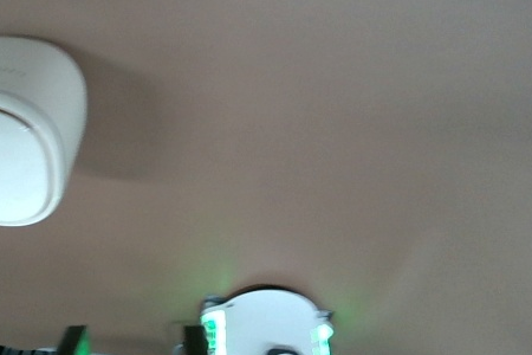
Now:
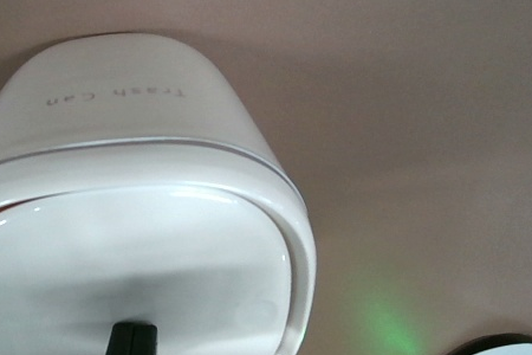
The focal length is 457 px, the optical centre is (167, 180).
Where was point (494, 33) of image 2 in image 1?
[238, 83]
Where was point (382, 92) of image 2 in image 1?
[178, 101]
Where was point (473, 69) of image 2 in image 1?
[229, 100]
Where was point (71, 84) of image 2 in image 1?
out of view
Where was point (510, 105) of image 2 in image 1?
[255, 126]
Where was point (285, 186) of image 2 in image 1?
[42, 116]
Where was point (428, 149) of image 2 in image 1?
[209, 141]
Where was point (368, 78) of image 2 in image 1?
[169, 91]
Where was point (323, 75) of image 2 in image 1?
[143, 83]
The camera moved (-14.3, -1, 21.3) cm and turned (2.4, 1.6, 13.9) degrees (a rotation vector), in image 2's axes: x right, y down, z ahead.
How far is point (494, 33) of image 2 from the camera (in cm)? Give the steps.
In image 1: (238, 83)
Lens distortion: small
With the camera's turn undone = (238, 83) rotated by (-2.4, -1.6, -13.9) degrees = (202, 90)
Shift in x = 202 − 494 = -292 px
Pixels from centre = 202 − 167 = 35 px
Depth = (focal length × move right − pixels from centre × move ahead) ÷ shift = (457 × (-14.3) − 35 × 21.3) ÷ (-292) = (-6535.1 − 745.5) ÷ (-292) = -7280.6 ÷ (-292) = 24.9 cm
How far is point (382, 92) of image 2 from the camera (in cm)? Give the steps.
In image 1: (178, 101)
Lens distortion: small
With the camera's turn undone = (178, 101) rotated by (-2.4, -1.6, -13.9) degrees = (148, 122)
Shift in x = 148 − 382 = -234 px
Pixels from centre = 148 − 167 = -19 px
Depth = (focal length × move right − pixels from centre × move ahead) ÷ shift = (457 × (-14.3) − (-19) × 21.3) ÷ (-234) = (-6535.1 − (-404.7)) ÷ (-234) = -6130.4 ÷ (-234) = 26.2 cm
